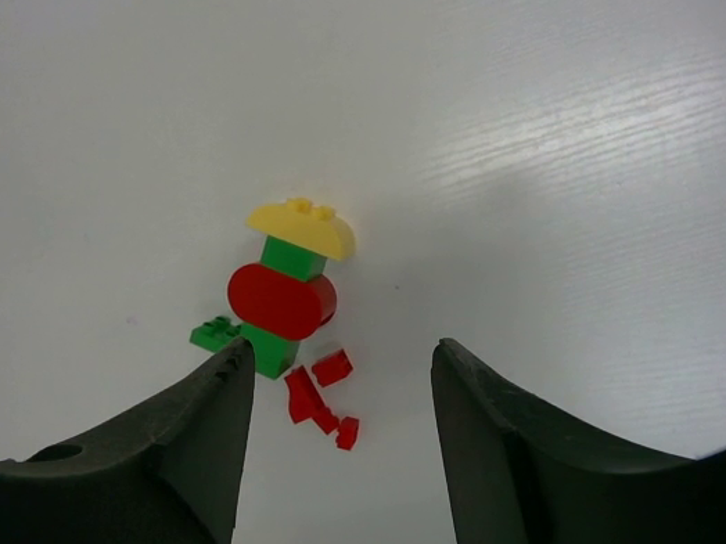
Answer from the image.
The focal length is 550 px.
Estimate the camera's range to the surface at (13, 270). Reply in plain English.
Looks like 0.411 m.
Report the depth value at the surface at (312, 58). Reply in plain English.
Approximately 0.331 m.
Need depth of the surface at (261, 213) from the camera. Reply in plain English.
0.322 m from the camera.
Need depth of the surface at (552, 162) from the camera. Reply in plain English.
About 0.308 m.
